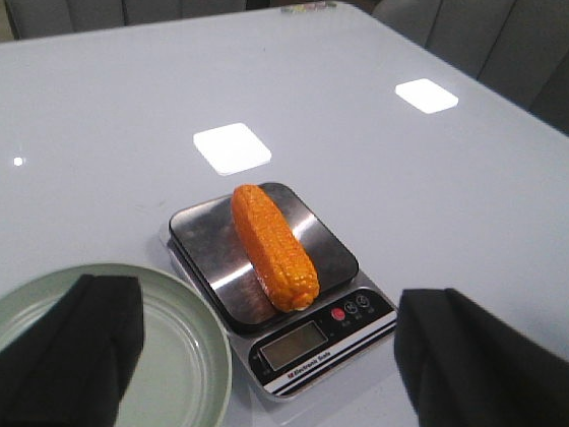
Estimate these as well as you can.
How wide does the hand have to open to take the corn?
About 4.3 cm.
